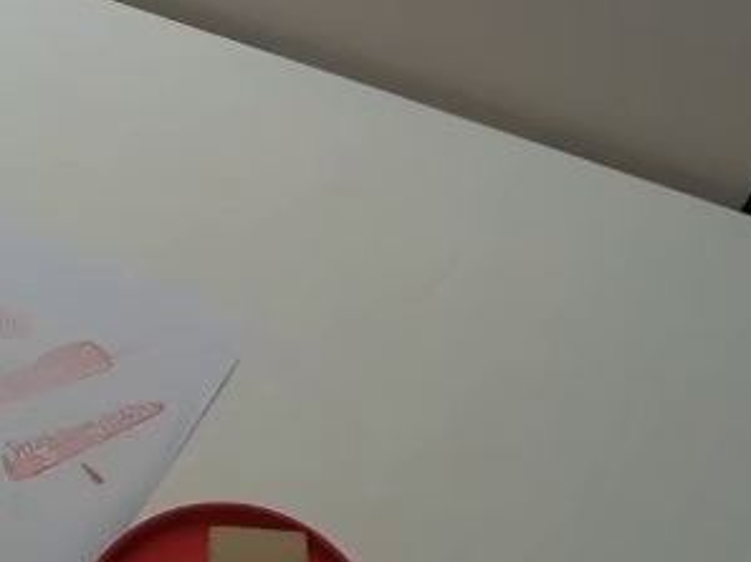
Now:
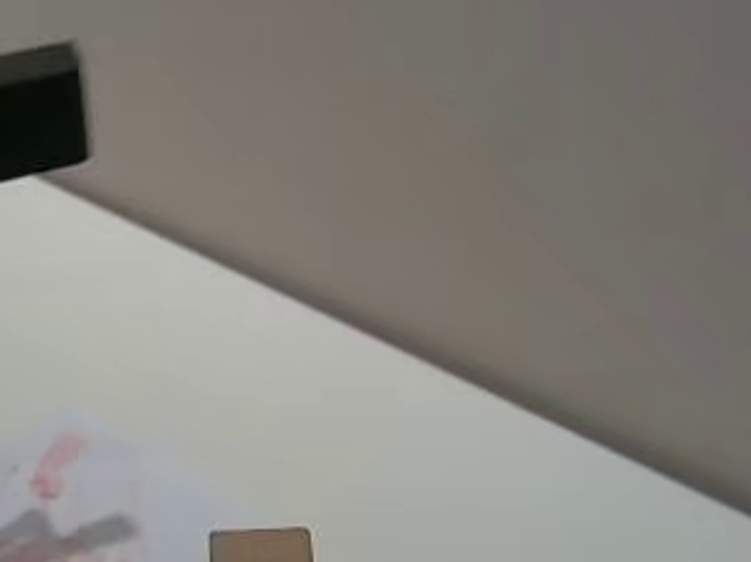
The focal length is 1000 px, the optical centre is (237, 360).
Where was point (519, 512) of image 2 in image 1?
[15, 60]
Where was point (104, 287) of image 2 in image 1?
out of view
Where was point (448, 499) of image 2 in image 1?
out of view
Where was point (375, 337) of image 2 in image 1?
out of view
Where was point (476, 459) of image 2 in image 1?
out of view
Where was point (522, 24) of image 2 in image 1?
out of view
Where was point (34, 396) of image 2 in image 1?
out of view
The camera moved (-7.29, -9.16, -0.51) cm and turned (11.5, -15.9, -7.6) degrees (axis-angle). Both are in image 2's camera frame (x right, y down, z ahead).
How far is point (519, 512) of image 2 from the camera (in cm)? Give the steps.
In image 1: (15, 60)
Lens distortion: small
Without the rotation = (15, 60) rotated by (-11.5, 15.9, 7.6) degrees = (326, 266)
Shift in y = 266 - 512 = -246 px
Pixels from centre = 266 - 360 = -94 px
Depth = (focal length * move down - pixels from centre * move ahead) / shift = (1000 * (-9.16) - (-94) * (-0.51)) / (-246) = (-9160 - 47.94) / (-246) = -9207.94 / (-246) = 37.4 cm
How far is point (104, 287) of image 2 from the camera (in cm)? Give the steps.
In image 1: out of view, so can't triangulate
Estimated depth ~ 47.6 cm
